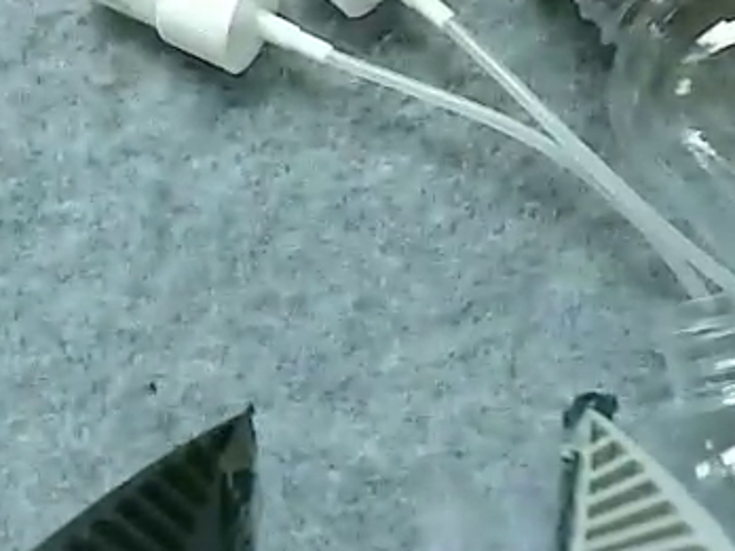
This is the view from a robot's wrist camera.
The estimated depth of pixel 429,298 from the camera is 192 millimetres.
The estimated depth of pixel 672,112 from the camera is 184 millimetres.
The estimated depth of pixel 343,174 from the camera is 196 millimetres.
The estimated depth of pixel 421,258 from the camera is 193 millimetres.
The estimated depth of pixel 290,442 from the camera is 190 millimetres.
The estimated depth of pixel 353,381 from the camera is 191 millimetres.
